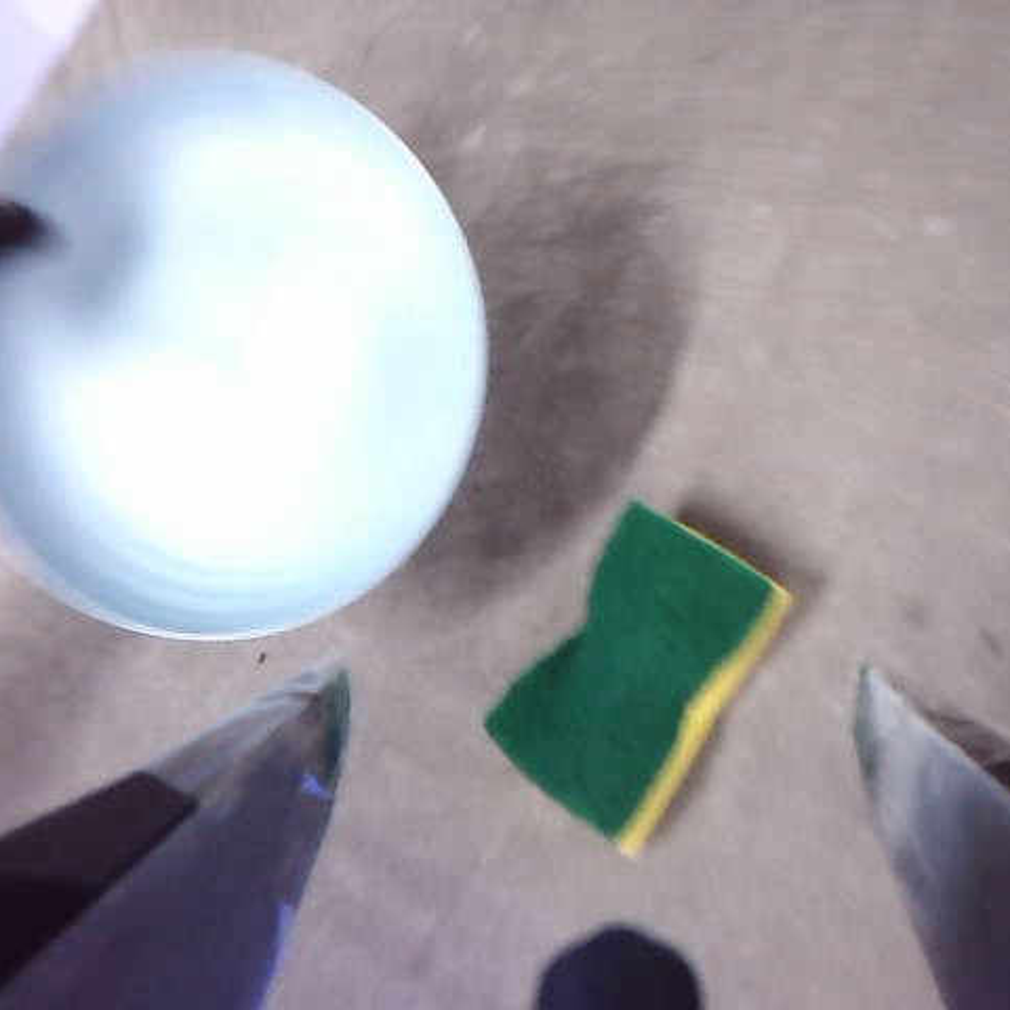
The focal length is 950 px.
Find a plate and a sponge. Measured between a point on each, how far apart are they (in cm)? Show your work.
Plate: at (232, 348), depth ≈ 31.8 cm
Sponge: at (638, 670), depth ≈ 31.3 cm
Gap across the image ≈ 17.3 cm
Depth gap = 31.8 − 31.3 = 0.5 cm
Straight-line distance = √(gap across the image² + depth gap²) = √(17.3² + 0.5²) = 17.3 cm
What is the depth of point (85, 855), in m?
0.08
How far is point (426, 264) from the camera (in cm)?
30.8
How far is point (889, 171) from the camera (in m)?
0.39
